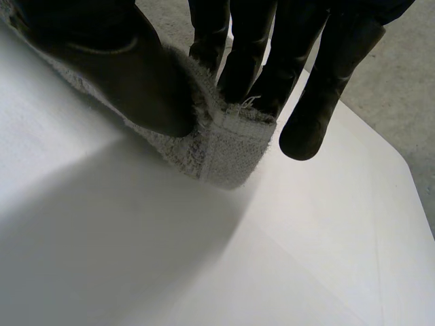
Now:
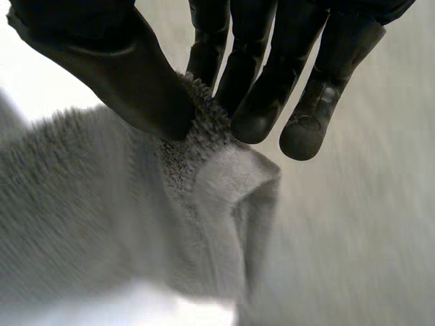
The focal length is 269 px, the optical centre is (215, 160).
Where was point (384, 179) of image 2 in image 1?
out of view
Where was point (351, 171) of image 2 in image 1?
out of view
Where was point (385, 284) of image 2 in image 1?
out of view
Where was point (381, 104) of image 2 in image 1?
out of view
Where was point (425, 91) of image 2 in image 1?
out of view
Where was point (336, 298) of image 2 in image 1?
out of view
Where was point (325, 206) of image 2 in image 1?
out of view
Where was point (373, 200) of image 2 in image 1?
out of view
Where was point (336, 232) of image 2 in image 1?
out of view
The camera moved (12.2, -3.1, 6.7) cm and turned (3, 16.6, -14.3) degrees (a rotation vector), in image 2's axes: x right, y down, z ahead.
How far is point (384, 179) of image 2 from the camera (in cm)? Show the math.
Match in image 1: out of view, so can't triangulate
Depth: about 55.3 cm
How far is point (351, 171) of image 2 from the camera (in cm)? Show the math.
Match in image 1: out of view, so can't triangulate
Depth: about 56.7 cm
